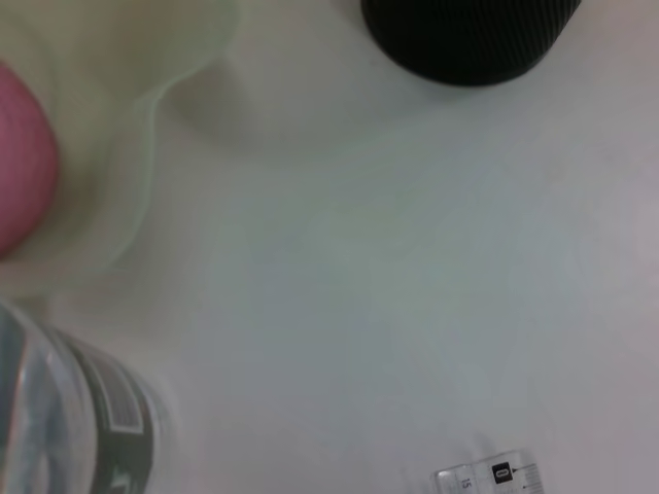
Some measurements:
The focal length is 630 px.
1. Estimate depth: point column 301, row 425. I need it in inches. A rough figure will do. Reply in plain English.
From the viewpoint of this photo, point column 301, row 425 is 8 in away.
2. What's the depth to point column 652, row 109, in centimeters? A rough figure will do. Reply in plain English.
From the lens, point column 652, row 109 is about 24 cm away.
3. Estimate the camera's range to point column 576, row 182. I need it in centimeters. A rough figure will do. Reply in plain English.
In camera coordinates, point column 576, row 182 has a depth of 23 cm.
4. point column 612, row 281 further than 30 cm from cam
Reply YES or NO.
NO.
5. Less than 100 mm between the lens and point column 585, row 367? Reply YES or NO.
NO.
